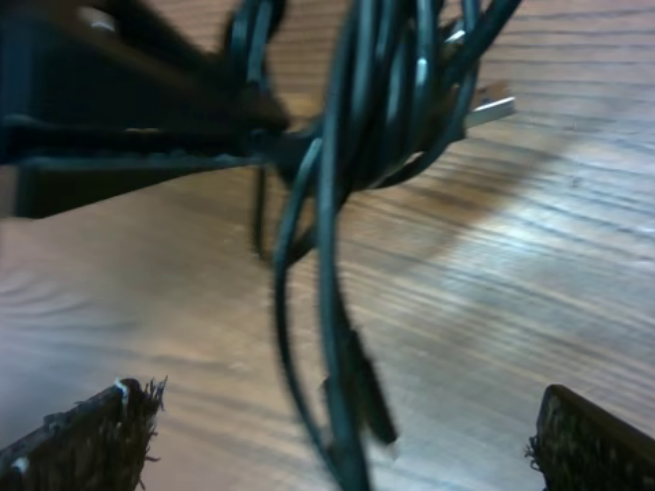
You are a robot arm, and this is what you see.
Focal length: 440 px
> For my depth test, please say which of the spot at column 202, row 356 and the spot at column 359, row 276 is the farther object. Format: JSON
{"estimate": "spot at column 202, row 356"}
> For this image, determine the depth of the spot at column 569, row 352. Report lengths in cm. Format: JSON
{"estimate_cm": 18.6}
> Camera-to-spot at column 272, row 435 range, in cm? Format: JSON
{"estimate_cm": 24.8}
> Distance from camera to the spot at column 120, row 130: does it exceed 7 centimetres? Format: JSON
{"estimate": true}
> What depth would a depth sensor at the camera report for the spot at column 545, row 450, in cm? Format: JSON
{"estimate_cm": 9.0}
